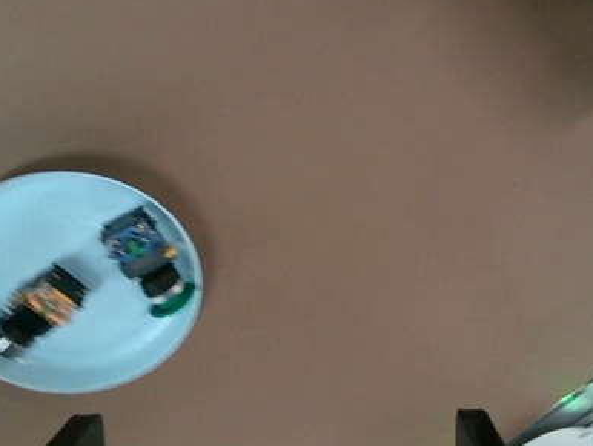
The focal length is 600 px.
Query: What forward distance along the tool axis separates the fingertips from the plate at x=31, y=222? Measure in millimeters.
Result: 261 mm
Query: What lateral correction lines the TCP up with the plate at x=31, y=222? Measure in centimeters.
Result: left by 19.7 cm
